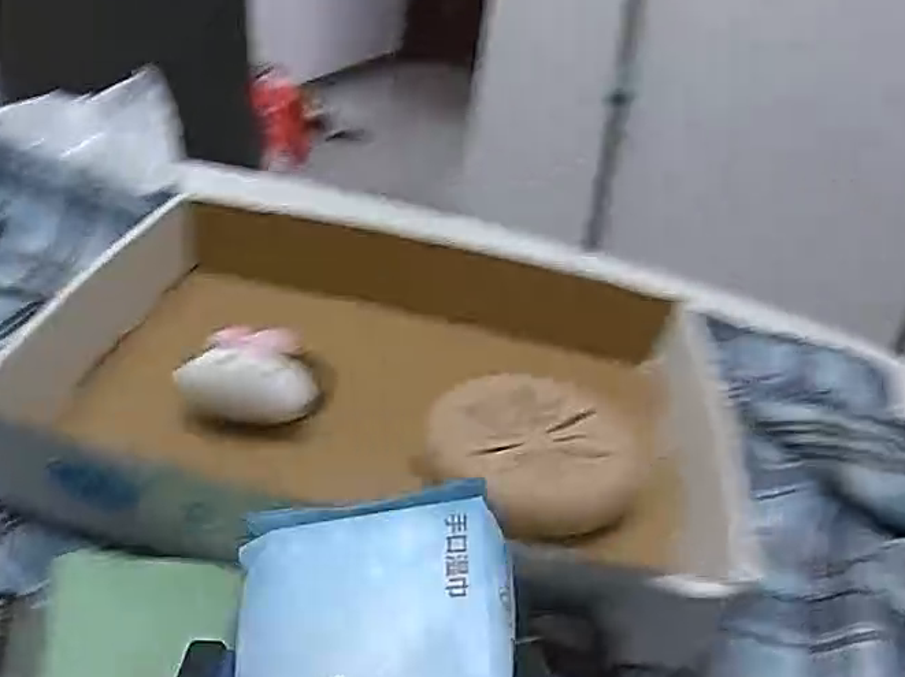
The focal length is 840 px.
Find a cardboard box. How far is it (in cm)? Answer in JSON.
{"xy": [69, 371], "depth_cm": 30.7}
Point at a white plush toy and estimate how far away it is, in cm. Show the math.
Pixel: (248, 379)
Opposite edges: (173, 378), (315, 378)
Apparent size = 315 − 173 = 142 px
Physical size ≈ 5.2 cm
Distance from the camera = focal length × physical size / apparent size = 840 × 5.2 / 142 = 30.8 cm
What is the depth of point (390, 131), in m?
3.068
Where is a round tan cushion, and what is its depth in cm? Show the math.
Pixel: (533, 441)
Opposite edges: (423, 439), (651, 477)
Apparent size = √((651 − 423)² + (477 − 439)²) = 231 px
Physical size ≈ 8.4 cm
Distance from the camera = focal length × physical size / apparent size = 840 × 8.4 / 231 = 30.5 cm
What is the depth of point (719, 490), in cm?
25.5
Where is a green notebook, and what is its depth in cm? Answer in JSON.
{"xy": [126, 659], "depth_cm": 21.3}
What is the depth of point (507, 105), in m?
1.358
